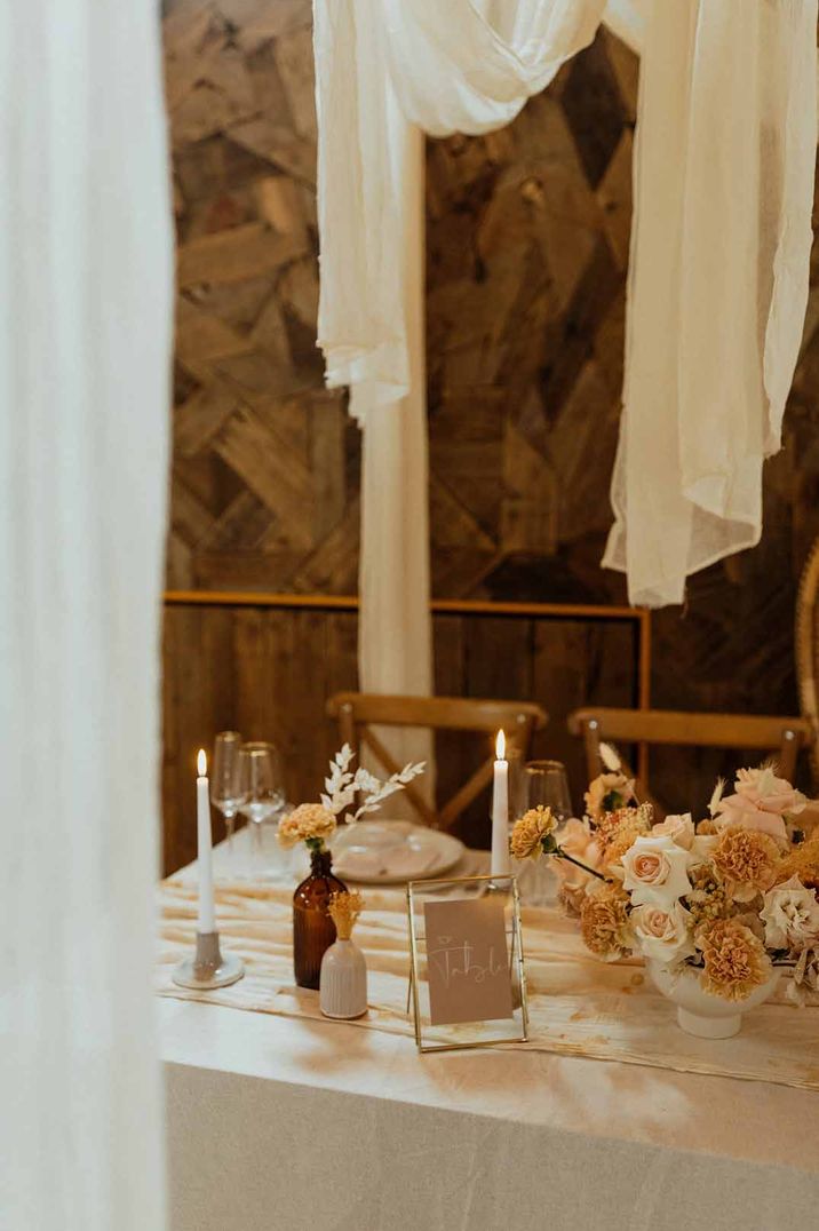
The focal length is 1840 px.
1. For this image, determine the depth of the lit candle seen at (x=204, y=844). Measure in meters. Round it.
2.4 meters
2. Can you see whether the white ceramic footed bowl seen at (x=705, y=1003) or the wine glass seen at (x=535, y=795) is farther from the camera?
the wine glass
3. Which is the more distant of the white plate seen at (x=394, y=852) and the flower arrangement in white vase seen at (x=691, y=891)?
the white plate
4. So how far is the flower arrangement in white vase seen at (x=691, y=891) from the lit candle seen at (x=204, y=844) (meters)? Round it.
0.6 meters
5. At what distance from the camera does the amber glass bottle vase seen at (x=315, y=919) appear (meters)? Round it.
2.4 meters
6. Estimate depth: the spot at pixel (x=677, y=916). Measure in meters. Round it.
2.1 meters
